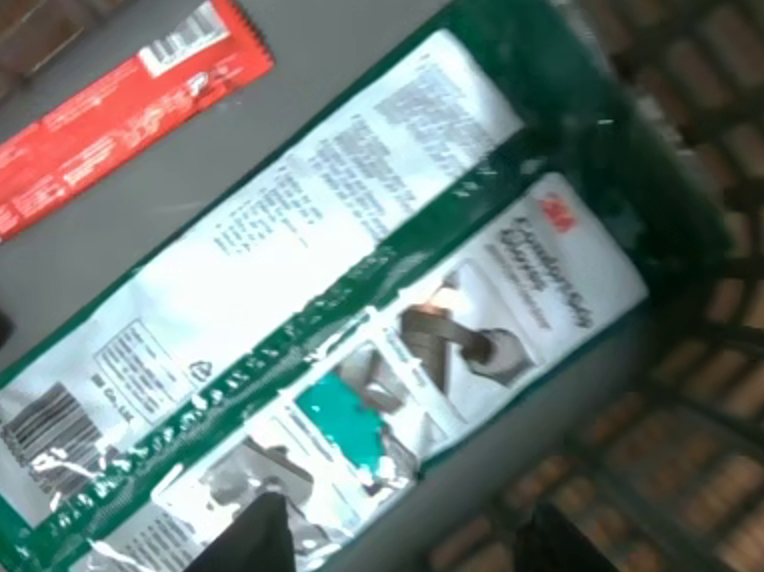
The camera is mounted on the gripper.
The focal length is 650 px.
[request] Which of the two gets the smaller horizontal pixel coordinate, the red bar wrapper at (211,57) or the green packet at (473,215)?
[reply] the red bar wrapper
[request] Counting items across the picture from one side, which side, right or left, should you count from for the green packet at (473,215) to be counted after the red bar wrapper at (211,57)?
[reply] left
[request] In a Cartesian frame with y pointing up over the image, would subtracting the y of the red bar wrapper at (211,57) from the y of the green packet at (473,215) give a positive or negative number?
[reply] negative
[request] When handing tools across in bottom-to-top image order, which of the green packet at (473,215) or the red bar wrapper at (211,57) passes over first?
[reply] the green packet
